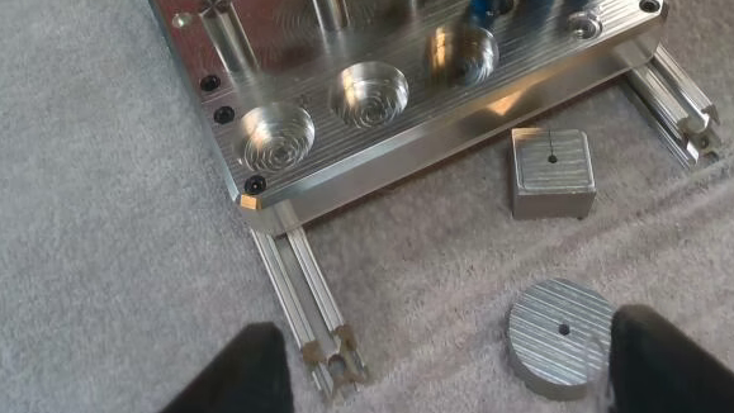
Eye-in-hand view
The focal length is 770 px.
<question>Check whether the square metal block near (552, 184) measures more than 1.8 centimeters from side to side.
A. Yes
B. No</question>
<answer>A. Yes</answer>
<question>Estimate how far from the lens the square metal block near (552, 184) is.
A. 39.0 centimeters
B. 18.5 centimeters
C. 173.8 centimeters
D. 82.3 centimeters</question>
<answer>A. 39.0 centimeters</answer>
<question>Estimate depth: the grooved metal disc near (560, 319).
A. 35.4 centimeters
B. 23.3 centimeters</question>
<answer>A. 35.4 centimeters</answer>
